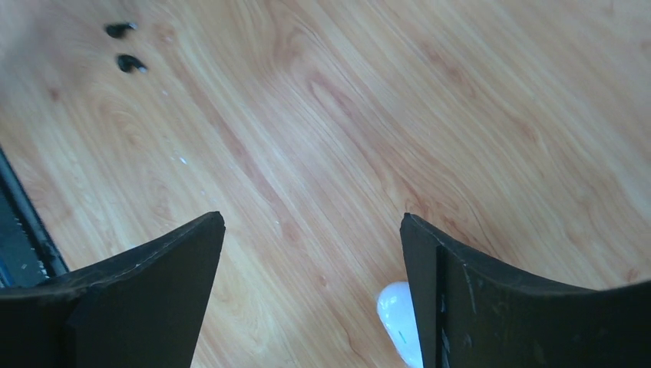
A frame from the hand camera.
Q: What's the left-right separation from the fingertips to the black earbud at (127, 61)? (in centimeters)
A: 19 cm left
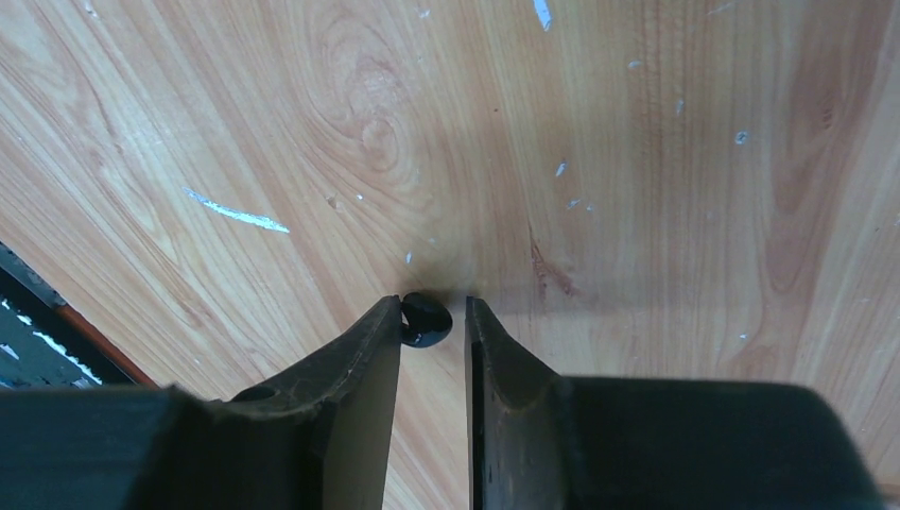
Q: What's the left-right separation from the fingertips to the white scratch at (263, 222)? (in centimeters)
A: 5 cm left
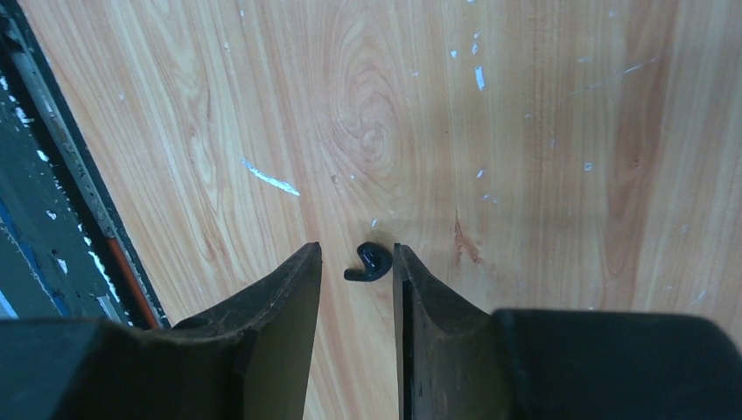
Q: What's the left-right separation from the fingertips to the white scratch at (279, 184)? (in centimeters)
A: 4 cm left
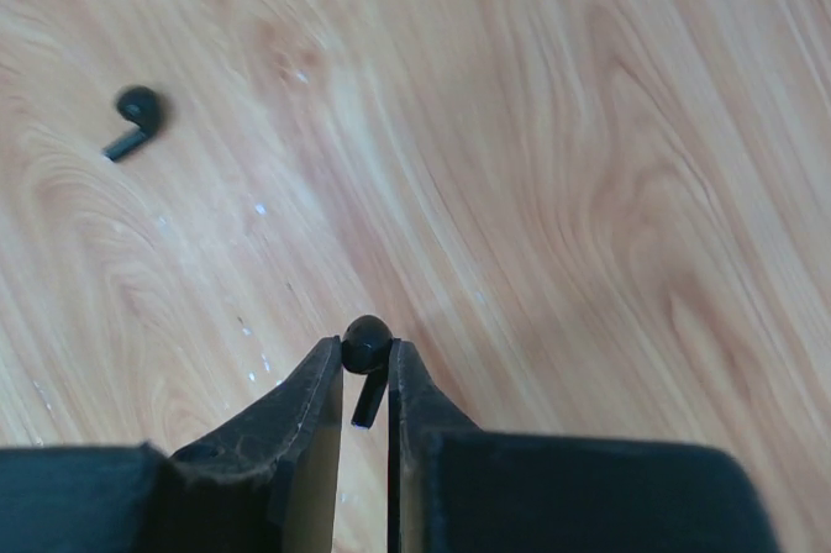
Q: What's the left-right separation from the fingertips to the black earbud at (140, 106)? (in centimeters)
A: 8 cm left
